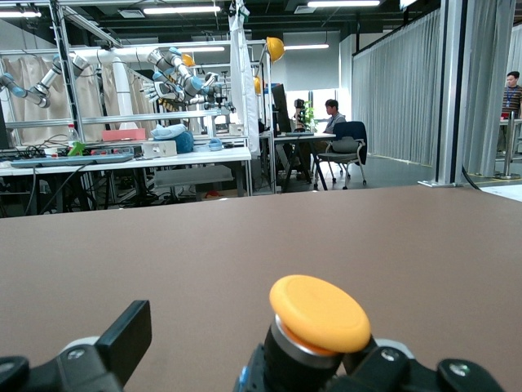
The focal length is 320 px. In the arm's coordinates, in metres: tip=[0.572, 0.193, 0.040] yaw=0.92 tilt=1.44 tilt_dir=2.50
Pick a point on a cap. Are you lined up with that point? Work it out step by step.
Cap: at (319, 313)
Spot straight below the gripper: (249, 391)
Error right in the picture ≈ 0.033 m
Error up in the picture ≈ -0.040 m, ignoring height (the point only appears above the landing spot because of the viewpoint)
Picture right, in the arm's axes = (cos(yaw), sin(yaw)) = (cos(0.92), sin(0.92)) = (0.606, 0.796)
Picture up, in the arm's axes = (-sin(yaw), cos(yaw)) = (-0.796, 0.606)
Move = error right · picture right + error up · picture up = 0.033 · (0.606, 0.796) + (-0.040) · (-0.796, 0.606) = (0.052, 0.002) m
New position = tip + move = (0.572, 0.193) + (0.052, 0.002) = (0.624, 0.195) m
Distance to move = √(0.052² + 0.002²) = 0.052 m
Lined up (within 0.02 m)? 0.052 ≥ 0.02, so no
